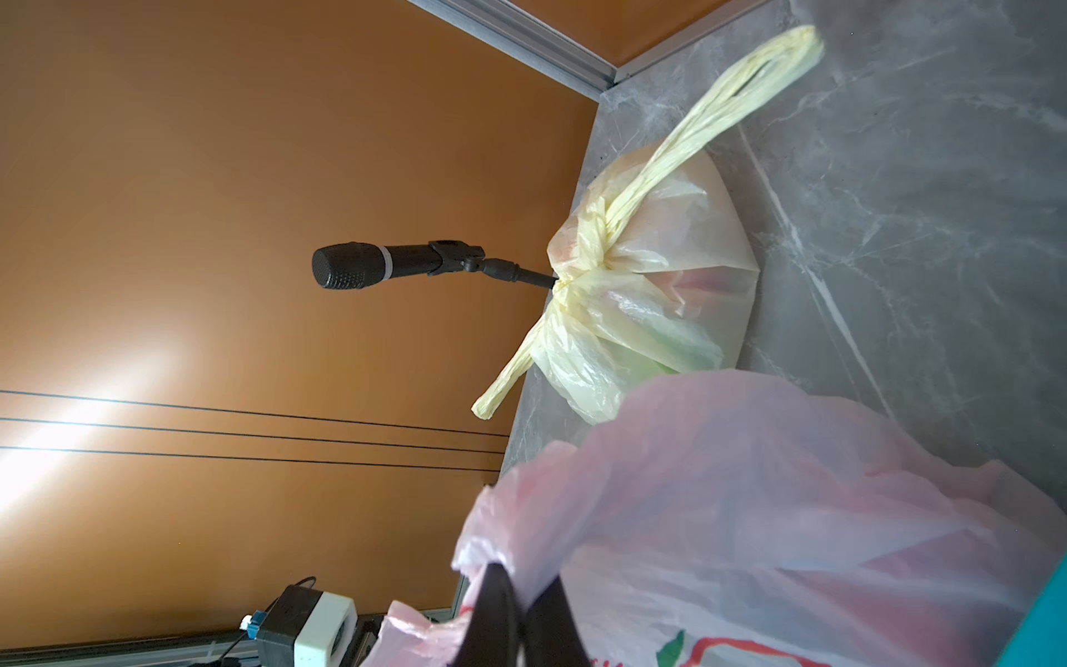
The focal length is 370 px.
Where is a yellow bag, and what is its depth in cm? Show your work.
Position in the image: (650, 253)
Opposite edges: (586, 193), (757, 275)
Span in pixels = √((757 - 586)² + (275 - 193)²) = 190 px
Actual span ≈ 16.0 cm
Depth = focal length × actual span / span in pixels = 370 × 16.0 / 190 = 31.2 cm
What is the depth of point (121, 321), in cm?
50.7
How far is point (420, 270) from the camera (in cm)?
45.0
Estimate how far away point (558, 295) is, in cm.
33.0
